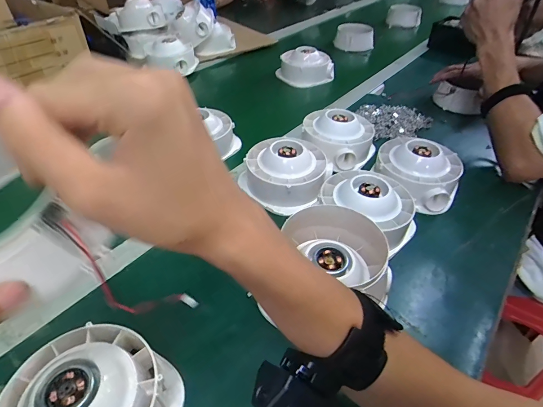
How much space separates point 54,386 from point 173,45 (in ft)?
2.666

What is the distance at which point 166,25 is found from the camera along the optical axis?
38.57 inches

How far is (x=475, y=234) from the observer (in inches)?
19.33

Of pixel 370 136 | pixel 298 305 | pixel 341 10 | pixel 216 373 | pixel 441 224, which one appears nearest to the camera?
pixel 298 305

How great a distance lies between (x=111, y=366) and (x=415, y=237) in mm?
401

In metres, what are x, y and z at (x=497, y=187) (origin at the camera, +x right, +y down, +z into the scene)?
(0.394, -0.029, 0.588)

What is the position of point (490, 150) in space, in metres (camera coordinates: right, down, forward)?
(0.403, -0.097, 0.620)

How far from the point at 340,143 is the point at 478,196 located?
0.819ft

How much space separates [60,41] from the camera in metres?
0.677

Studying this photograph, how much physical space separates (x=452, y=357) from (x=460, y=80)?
575mm

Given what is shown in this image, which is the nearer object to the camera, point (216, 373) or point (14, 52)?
point (216, 373)

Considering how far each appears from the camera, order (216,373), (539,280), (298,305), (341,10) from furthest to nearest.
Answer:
(341,10) > (539,280) > (216,373) > (298,305)

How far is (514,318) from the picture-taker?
2.573 feet

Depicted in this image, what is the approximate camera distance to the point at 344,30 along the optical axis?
1.043 meters

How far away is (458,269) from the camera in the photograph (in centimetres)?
45.1

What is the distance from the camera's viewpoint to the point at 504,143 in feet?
1.768

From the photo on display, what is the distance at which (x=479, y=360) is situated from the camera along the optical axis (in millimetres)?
356

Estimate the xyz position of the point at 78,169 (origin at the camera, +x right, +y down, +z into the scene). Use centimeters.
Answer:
(-7.7, -1.4, 13.4)

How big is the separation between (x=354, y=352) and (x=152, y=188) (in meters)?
0.169

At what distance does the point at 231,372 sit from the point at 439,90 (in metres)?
0.741

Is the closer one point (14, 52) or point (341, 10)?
point (14, 52)

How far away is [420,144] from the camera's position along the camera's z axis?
1.775 ft

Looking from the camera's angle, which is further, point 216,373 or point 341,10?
point 341,10
